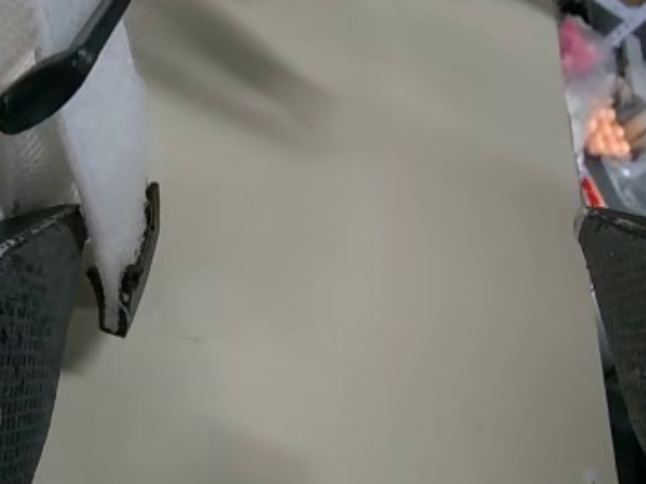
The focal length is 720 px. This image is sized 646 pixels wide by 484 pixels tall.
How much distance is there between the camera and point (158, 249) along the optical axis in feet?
0.468

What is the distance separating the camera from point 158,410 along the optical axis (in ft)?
0.419

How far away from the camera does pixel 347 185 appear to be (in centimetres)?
18.1

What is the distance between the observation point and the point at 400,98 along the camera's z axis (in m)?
0.210

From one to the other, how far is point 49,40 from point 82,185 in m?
0.022

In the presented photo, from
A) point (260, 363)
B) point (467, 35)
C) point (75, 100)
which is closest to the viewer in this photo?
point (75, 100)

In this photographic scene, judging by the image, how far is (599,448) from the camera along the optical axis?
18.3 cm

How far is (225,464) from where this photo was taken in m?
0.130

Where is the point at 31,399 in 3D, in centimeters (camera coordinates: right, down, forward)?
(-3.2, 1.7, 7.9)

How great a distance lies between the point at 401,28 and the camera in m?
0.227

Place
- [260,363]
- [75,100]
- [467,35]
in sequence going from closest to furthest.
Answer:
1. [75,100]
2. [260,363]
3. [467,35]

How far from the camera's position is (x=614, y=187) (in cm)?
138.2

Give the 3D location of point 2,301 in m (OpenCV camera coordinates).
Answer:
(-0.033, 0.006, 0.071)

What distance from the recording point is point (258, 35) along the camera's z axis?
192mm

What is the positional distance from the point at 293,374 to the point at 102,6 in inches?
3.34

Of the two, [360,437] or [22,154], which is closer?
[22,154]

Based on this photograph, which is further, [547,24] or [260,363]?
[547,24]

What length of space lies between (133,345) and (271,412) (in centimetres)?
3.0

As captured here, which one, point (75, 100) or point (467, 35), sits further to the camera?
point (467, 35)

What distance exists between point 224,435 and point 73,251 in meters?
0.053

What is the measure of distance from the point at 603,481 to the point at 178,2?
158 mm

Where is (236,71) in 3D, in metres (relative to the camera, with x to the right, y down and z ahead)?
(-0.022, -0.044, 0.181)

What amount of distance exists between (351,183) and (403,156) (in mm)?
23
